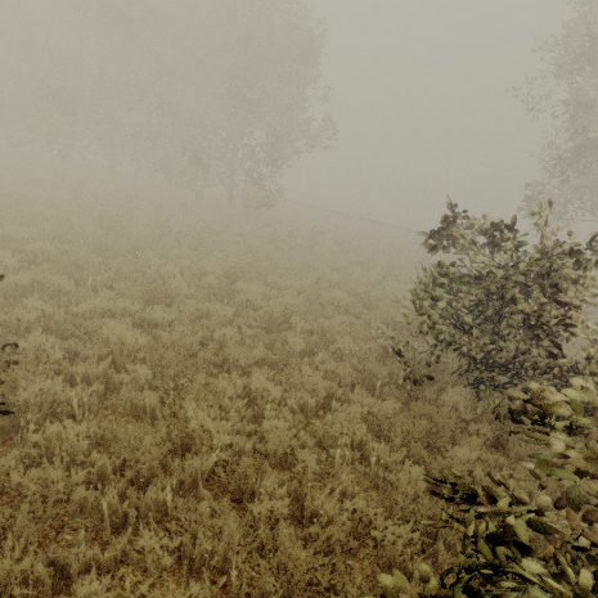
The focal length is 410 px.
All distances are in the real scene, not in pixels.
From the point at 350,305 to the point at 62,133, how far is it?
18.8 metres

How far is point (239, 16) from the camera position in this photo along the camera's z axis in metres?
21.1

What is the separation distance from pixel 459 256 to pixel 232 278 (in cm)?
2040

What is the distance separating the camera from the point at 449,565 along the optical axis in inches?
162

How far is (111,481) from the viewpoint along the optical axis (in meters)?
4.03

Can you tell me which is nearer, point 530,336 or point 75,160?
point 530,336

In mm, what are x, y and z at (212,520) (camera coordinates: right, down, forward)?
(-809, 2047, 3740)

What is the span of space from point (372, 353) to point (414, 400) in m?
1.41

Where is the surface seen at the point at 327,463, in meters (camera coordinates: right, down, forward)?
(0.34, 2.12, 5.33)

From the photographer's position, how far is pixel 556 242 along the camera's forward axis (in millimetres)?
6412

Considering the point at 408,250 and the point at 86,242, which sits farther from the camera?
the point at 408,250

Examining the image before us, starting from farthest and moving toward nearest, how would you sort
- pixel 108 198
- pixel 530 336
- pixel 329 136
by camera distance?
pixel 329 136 > pixel 108 198 > pixel 530 336

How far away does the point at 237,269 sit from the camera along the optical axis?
11286 millimetres

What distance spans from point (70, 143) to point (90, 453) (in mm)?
24355

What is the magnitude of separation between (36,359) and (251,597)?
4.28 m

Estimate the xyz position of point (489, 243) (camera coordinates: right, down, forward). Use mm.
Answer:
(2985, -876, 6800)

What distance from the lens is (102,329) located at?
6270mm

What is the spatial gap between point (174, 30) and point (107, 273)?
58.0 ft

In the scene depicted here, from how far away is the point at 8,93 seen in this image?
22.2 m

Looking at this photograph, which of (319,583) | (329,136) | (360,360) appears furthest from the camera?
(329,136)

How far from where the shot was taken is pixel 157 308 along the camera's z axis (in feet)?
26.5

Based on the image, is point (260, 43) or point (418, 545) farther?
point (260, 43)

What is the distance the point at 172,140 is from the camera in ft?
78.8
